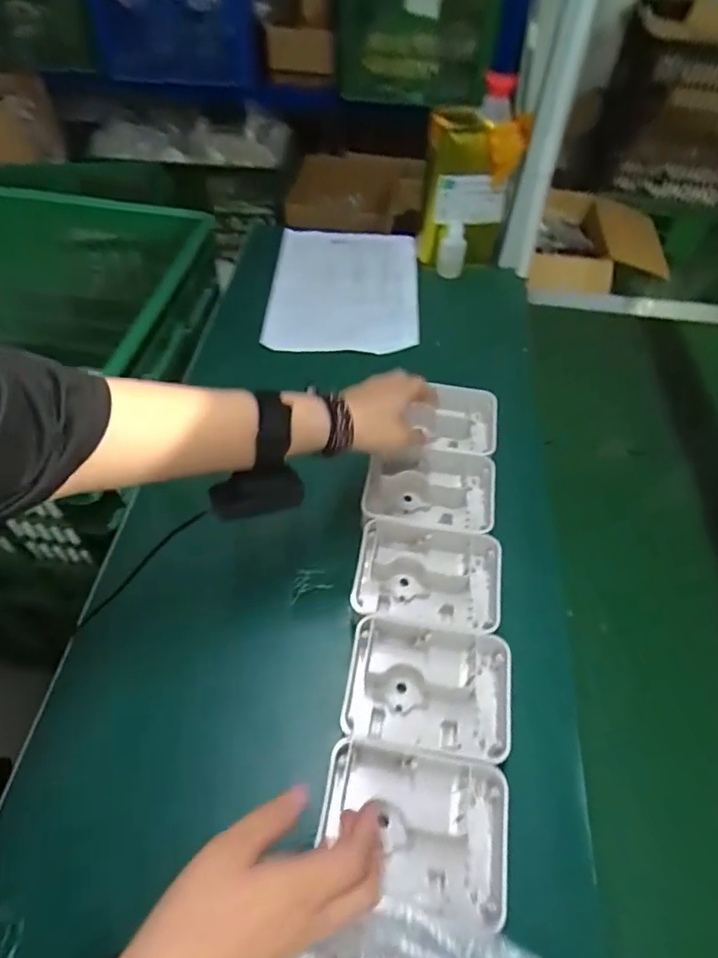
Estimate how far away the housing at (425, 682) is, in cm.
46.2
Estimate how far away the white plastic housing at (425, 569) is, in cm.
52.0
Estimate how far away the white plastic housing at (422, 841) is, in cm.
39.6
